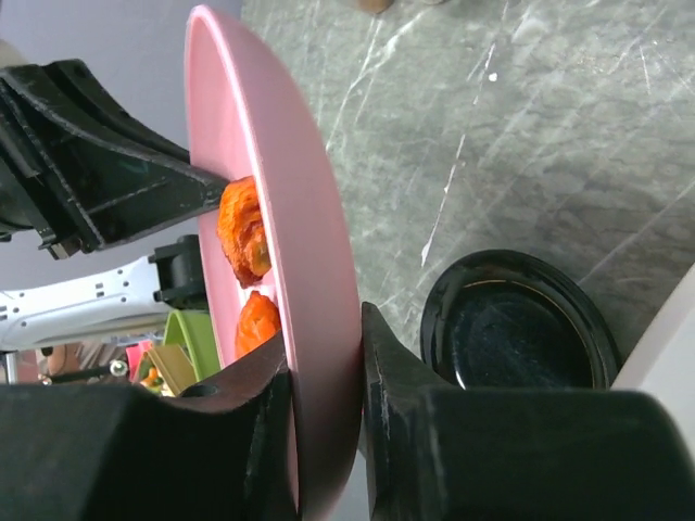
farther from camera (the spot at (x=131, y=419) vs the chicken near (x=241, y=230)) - The chicken near (x=241, y=230)
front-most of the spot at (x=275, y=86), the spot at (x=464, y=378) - The spot at (x=275, y=86)
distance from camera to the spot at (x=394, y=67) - 37.0cm
